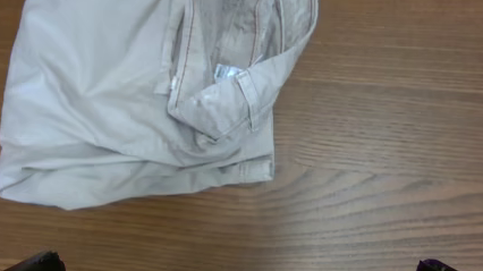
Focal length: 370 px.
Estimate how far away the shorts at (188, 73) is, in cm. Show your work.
Real span ≈ 26.2 cm
Opposite edges: (8, 73), (289, 73)
Span in the image = 289 - 8 = 281 px
Distance from the camera = focal length * real span / span in the image = 370 * 26.2 / 281 = 34.5 cm
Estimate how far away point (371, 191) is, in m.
0.358
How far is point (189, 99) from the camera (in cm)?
30.0
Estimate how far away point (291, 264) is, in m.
0.349
